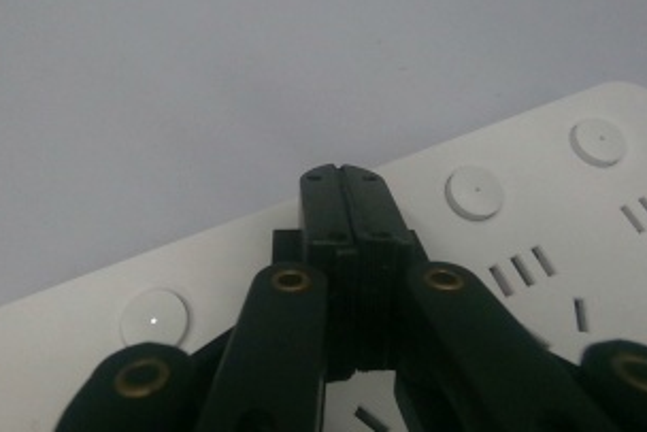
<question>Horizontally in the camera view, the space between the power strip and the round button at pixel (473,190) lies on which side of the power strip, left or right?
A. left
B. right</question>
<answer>A</answer>
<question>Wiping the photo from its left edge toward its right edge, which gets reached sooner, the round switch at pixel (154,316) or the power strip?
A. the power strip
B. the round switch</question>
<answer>B</answer>
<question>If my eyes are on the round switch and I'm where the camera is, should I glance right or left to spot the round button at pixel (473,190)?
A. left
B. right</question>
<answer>B</answer>
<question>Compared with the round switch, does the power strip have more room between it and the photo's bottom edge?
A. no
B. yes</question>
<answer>B</answer>
